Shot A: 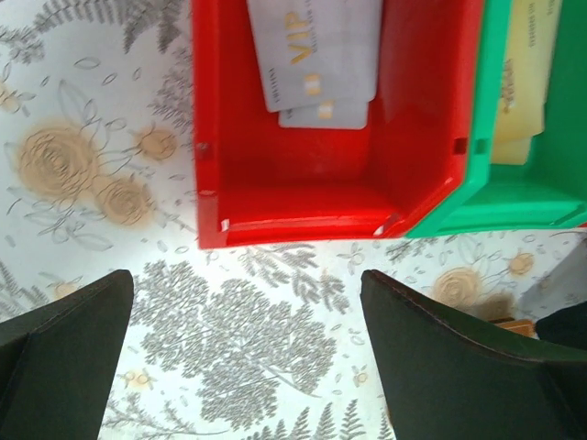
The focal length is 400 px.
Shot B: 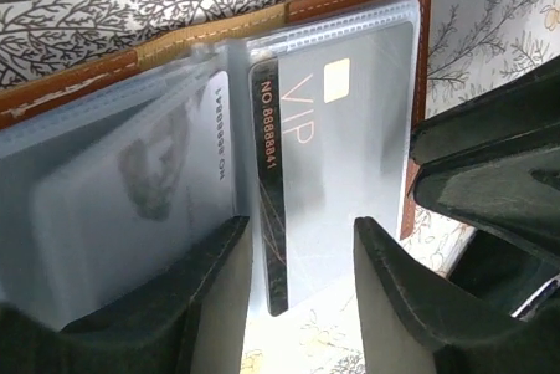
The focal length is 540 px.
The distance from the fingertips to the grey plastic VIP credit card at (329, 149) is 0.9 inches.
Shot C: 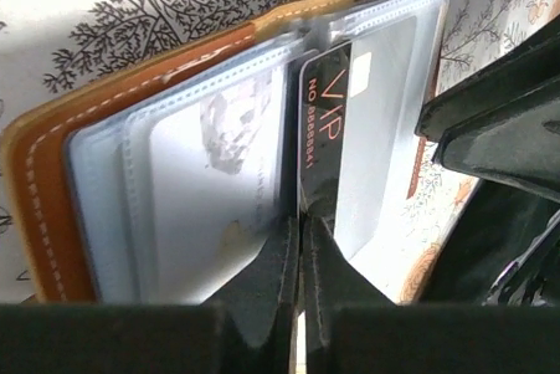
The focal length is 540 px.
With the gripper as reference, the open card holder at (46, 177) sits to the left.
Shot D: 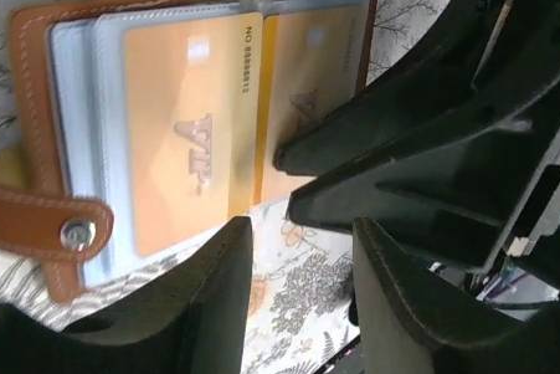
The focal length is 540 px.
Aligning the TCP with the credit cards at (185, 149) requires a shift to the left.
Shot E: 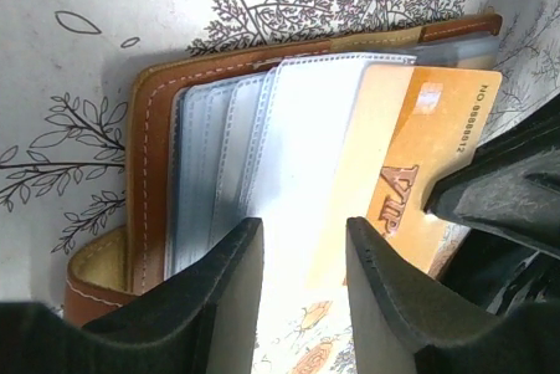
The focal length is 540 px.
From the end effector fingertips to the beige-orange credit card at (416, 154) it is 2.1 inches.
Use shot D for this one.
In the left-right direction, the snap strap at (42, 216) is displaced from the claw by 2.9 inches left.
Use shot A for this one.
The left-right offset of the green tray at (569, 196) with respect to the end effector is 7.7 inches right.
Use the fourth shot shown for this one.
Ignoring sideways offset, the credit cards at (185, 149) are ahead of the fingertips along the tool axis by 1.7 inches.
